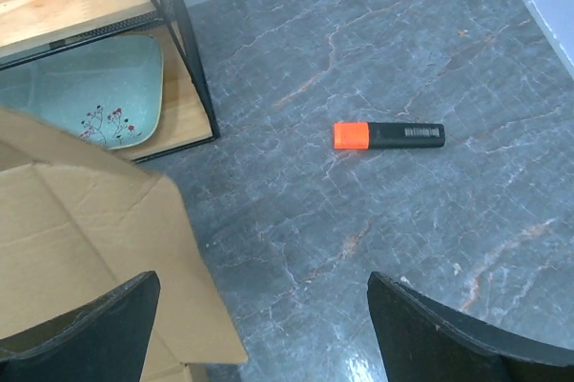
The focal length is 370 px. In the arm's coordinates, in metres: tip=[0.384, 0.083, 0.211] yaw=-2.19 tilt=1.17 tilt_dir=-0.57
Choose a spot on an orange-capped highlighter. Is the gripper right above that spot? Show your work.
Orange-capped highlighter: pixel (352, 135)
Spot straight below the gripper: (289, 317)
Offset right in the image: about 0.066 m
Offset up in the image: about 0.168 m
Image right, in the arm's axes = (cos(yaw), sin(yaw)) = (cos(-2.19), sin(-2.19)) = (-0.580, -0.814)
Image up, in the arm's axes = (-sin(yaw), cos(yaw)) = (0.814, -0.580)
Move = offset right * image right + offset up * image up = 0.066 * (-0.580, -0.814) + 0.168 * (0.814, -0.580) = (0.098, -0.151) m
Target = tip + move = (0.384, 0.083) + (0.098, -0.151) = (0.482, -0.068) m
Distance to move = sqrt(0.098^2 + (-0.151)^2) = 0.180 m
Lined up (within 0.02 m)? 0.180 >= 0.02, so no
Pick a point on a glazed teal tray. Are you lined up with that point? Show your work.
Glazed teal tray: pixel (98, 90)
Spot straight below the gripper: (289, 317)
Offset right in the image: about -0.193 m
Offset up in the image: about 0.231 m
Image right, in the arm's axes = (cos(yaw), sin(yaw)) = (cos(-2.19), sin(-2.19)) = (-0.580, -0.814)
Image up, in the arm's axes = (-sin(yaw), cos(yaw)) = (0.814, -0.580)
Move = offset right * image right + offset up * image up = -0.193 * (-0.580, -0.814) + 0.231 * (0.814, -0.580) = (0.300, 0.023) m
Target = tip + move = (0.384, 0.083) + (0.300, 0.023) = (0.684, 0.106) m
Distance to move = sqrt(0.300^2 + 0.023^2) = 0.301 m
Lined up (within 0.02 m)? 0.301 >= 0.02, so no
